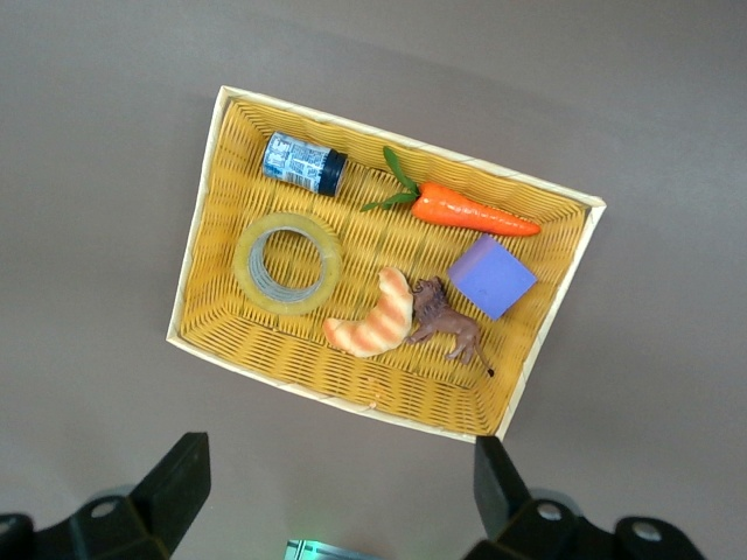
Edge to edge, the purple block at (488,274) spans 7 cm.
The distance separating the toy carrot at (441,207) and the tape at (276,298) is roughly 20 cm.
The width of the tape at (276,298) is 11 cm.
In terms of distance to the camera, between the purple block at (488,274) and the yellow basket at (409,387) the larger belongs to the yellow basket.
